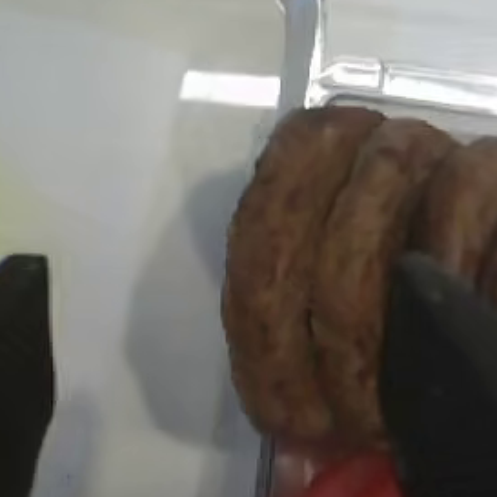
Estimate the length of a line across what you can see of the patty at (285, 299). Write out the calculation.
Actual size ≈ 8.2 cm
Edges: (264, 430), (316, 110)
Size in pixels = sqrt((316 - 264)^2 + (430 - 110)^2) = 324 px
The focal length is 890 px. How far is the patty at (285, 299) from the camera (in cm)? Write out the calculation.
Depth = focal length * actual size / size in pixels = 890 * 8.2 / 324 = 22.5 cm
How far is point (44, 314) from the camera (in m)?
0.115
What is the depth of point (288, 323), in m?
0.215
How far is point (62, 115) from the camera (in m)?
0.296
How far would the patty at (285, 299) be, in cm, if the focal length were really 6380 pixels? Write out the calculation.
Depth = focal length * actual size / size in pixels = 6380 * 8.2 / 324 = 161.5 cm
